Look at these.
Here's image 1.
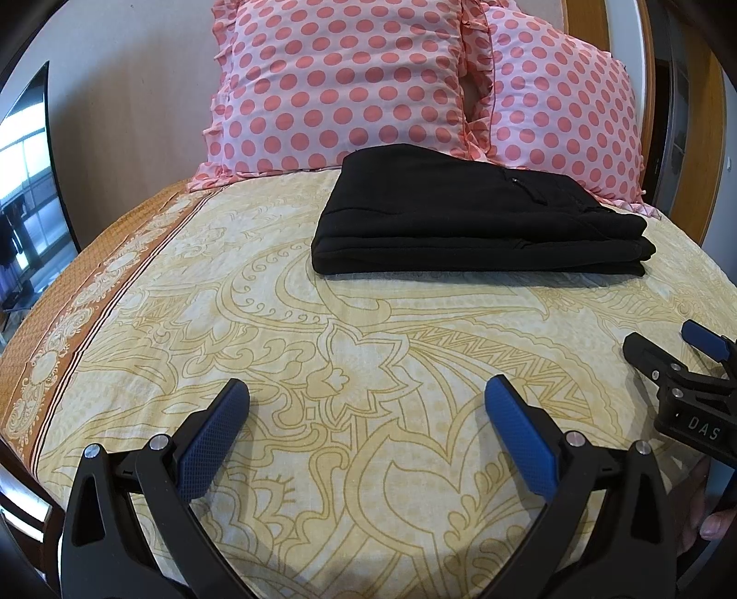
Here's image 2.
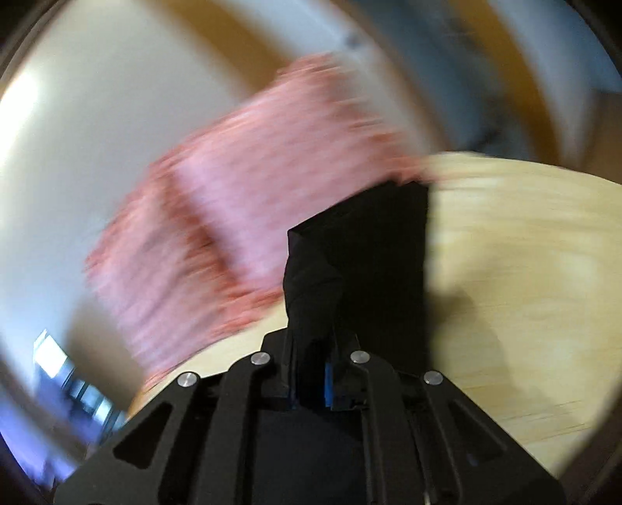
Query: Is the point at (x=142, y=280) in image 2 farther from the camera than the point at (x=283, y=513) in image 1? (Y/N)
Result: Y.
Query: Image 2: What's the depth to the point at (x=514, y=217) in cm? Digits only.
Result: 19.6
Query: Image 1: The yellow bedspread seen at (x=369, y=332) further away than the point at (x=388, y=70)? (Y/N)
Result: N.
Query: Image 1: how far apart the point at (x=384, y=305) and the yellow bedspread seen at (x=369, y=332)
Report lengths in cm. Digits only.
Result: 2.2
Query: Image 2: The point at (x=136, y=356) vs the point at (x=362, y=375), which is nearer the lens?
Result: point at (x=362, y=375)
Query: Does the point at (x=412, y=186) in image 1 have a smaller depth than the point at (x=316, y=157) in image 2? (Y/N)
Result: Y.
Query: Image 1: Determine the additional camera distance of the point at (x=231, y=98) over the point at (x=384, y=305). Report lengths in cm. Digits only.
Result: 18.7
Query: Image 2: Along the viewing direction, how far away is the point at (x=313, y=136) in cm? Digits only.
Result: 38.7
